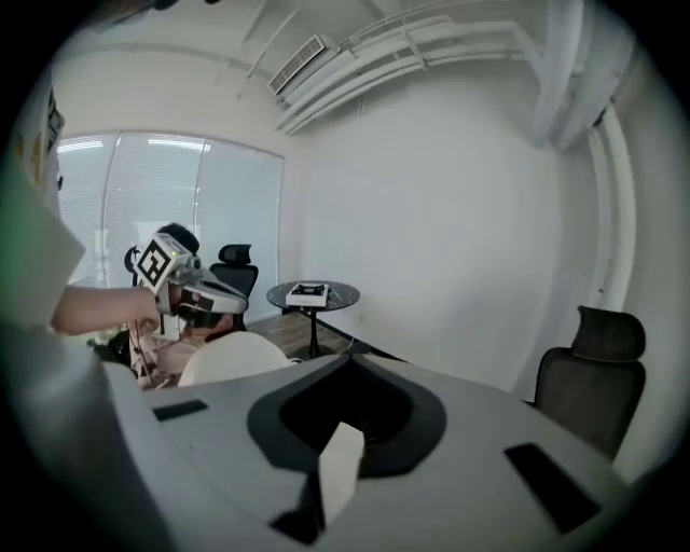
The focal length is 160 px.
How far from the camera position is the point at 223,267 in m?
1.145

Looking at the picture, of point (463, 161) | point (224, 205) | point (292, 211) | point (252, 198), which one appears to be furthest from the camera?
point (292, 211)

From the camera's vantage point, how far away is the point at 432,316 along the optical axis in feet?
4.197

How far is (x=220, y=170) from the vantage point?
1499mm

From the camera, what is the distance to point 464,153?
95.4cm

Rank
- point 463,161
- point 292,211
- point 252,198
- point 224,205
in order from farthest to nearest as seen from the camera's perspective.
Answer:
1. point 292,211
2. point 252,198
3. point 224,205
4. point 463,161

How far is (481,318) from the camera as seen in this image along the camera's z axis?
102.8cm

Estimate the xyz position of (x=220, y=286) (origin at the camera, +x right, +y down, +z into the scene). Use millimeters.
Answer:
(-240, 24, 255)

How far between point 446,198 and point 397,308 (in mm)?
1048

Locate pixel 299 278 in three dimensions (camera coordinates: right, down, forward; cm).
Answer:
(-76.8, 8.2, 240.6)

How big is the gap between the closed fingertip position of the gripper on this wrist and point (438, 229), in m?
1.364

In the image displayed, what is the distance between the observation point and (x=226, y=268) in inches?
45.06

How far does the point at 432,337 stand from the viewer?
1.287 metres

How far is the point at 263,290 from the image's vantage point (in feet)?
7.127

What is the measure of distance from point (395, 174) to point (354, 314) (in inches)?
59.51

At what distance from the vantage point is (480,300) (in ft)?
3.381

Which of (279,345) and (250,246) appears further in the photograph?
(279,345)

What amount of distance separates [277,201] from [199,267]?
2.317m

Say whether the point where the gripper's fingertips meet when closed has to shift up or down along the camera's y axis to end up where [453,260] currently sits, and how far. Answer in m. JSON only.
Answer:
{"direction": "up", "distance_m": 0.154}

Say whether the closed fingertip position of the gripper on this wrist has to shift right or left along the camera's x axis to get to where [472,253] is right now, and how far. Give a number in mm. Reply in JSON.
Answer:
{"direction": "right", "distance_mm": 927}

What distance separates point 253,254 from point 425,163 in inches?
88.37

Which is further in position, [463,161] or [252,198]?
[252,198]

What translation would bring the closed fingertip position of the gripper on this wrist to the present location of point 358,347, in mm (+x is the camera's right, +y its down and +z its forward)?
(50, 313, 650)

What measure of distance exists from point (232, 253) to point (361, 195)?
1342 millimetres

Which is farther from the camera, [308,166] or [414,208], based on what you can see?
[308,166]

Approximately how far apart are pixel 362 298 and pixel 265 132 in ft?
8.743

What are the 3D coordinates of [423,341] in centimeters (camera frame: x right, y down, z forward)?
(66.8, 61.9, 134.4)
